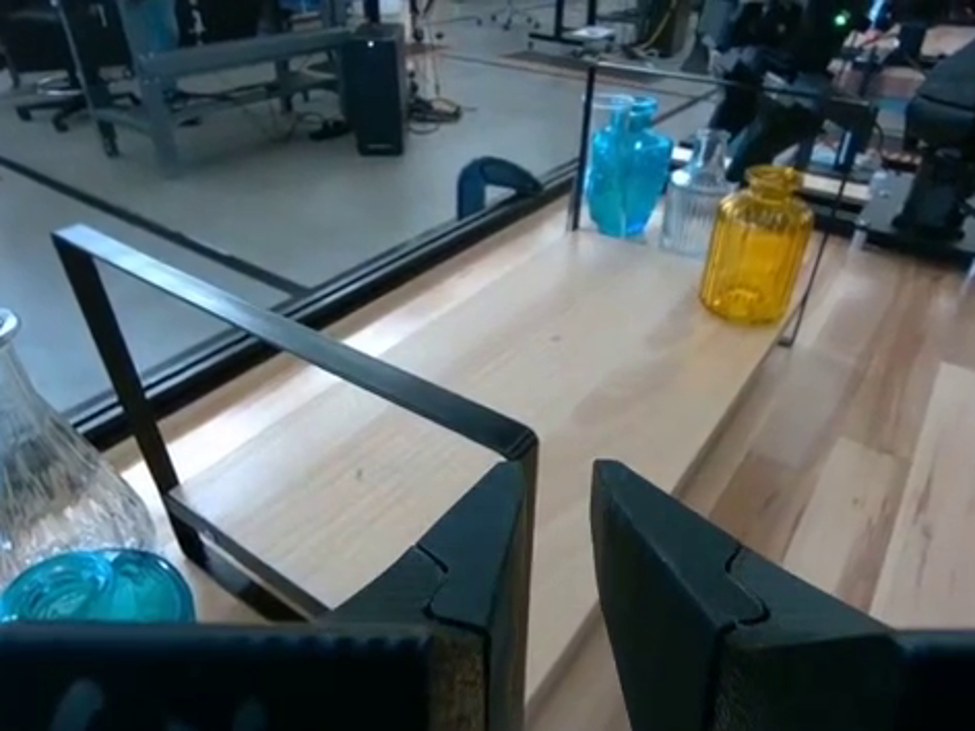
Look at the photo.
1. Pulled directly away from the camera, would the amber-yellow vase at pixel (763, 217) lead the way ahead of the blue vase at pixel (631, 151)?
no
2. Suppose the amber-yellow vase at pixel (763, 217) and the blue vase at pixel (631, 151) were shifted, keeping their distances from the camera, so it looked straight through both. Which would be in front, the amber-yellow vase at pixel (763, 217) or the blue vase at pixel (631, 151)?
the amber-yellow vase
